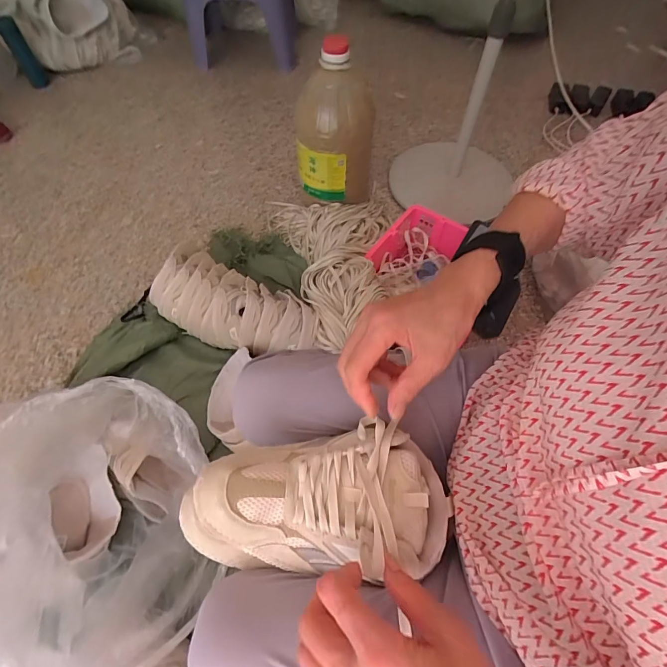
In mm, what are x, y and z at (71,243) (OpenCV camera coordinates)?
(-709, -245, 1040)

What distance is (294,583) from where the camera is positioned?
33.1 centimetres

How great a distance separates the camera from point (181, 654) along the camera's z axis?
0.521 metres

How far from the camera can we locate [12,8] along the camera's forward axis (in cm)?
112.4

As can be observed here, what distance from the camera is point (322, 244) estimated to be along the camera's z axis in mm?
1061

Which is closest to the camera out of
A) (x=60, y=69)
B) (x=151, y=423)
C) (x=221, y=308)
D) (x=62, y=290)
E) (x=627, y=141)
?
(x=627, y=141)

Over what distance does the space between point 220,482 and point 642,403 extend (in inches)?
11.95

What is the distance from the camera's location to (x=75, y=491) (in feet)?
2.067

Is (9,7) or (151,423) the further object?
(9,7)

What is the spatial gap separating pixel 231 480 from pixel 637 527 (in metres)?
0.276

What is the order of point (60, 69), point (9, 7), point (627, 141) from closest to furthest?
point (627, 141) → point (9, 7) → point (60, 69)

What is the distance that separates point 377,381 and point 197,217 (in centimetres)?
96.7

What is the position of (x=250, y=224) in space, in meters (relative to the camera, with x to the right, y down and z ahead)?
(-0.244, -0.322, 1.133)

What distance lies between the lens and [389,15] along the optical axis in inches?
83.68

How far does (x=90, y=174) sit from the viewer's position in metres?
1.143

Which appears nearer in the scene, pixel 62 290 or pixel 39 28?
pixel 62 290

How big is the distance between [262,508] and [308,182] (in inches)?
37.23

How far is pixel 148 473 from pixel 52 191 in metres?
0.906

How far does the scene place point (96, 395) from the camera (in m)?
0.566

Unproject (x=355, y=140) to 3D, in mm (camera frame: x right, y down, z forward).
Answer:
(59, -518, 1030)

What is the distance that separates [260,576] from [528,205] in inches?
16.45

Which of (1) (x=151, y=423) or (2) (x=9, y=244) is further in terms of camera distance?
(2) (x=9, y=244)

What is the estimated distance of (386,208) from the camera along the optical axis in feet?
4.149
